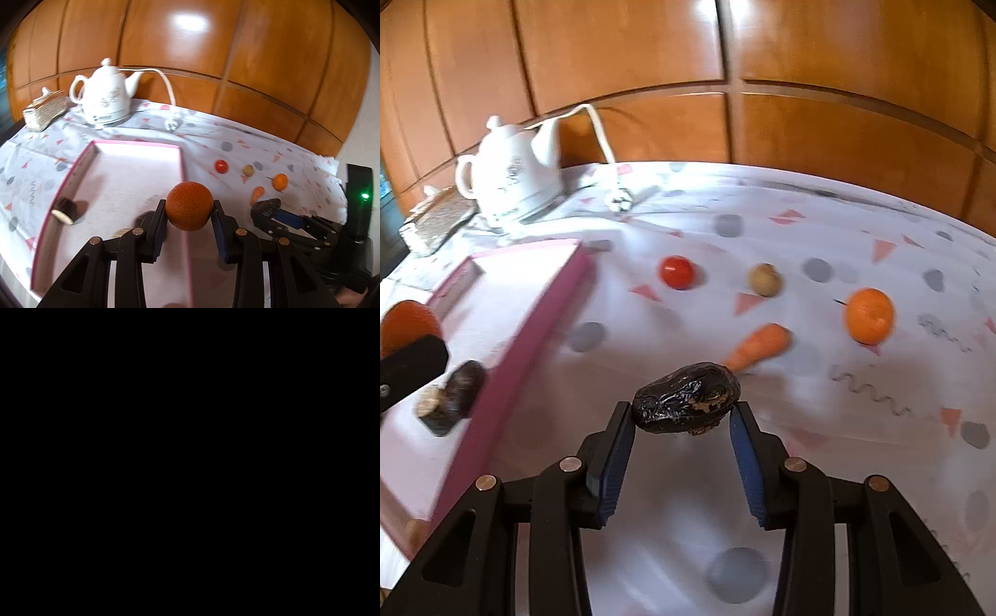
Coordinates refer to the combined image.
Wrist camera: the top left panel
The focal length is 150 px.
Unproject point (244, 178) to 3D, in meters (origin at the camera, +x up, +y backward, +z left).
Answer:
(-0.031, -0.307, -0.124)

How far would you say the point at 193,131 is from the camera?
411 millimetres

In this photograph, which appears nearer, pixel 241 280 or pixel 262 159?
pixel 241 280

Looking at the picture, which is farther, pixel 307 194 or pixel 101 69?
pixel 307 194

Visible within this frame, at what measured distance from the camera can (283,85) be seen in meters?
0.377

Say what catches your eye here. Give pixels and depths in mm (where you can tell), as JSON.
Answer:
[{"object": "pink-rimmed tray", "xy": [138, 142], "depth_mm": 273}, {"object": "wooden panelled wall", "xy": [214, 59], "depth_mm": 367}, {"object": "woven box", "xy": [45, 111]}, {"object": "white kettle", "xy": [107, 94], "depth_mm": 301}]

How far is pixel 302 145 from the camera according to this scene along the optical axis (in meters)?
0.507

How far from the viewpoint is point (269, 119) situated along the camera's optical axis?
469mm

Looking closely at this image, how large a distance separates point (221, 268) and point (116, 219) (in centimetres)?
15.5

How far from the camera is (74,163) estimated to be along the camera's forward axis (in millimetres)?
195

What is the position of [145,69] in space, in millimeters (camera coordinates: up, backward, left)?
(313, -390, 143)

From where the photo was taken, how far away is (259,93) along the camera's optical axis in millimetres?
419

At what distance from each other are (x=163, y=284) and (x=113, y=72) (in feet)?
1.506

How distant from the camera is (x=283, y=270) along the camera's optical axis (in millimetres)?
42

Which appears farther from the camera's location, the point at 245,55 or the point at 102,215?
the point at 245,55

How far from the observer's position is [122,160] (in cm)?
26.5

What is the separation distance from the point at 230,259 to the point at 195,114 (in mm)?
453

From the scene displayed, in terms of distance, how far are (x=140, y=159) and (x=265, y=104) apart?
45.3 centimetres
